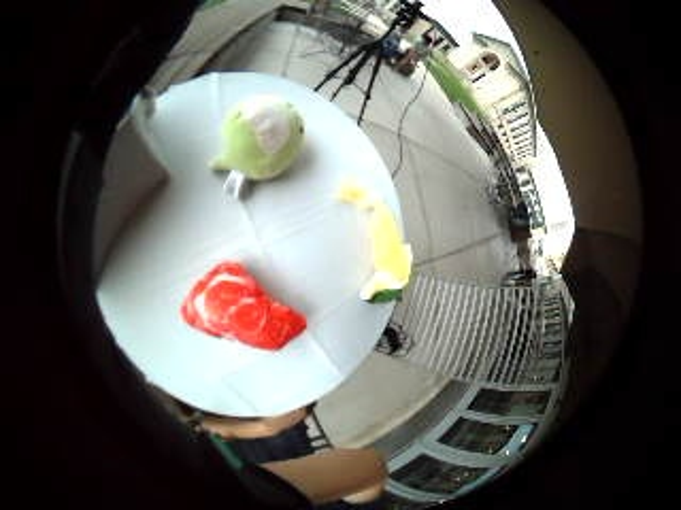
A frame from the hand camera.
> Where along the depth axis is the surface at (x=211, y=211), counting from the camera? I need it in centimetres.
21.5 cm.
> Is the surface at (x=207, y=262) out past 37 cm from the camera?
No.
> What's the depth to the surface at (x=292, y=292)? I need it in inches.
10.6 in.
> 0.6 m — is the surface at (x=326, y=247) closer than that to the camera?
Yes.
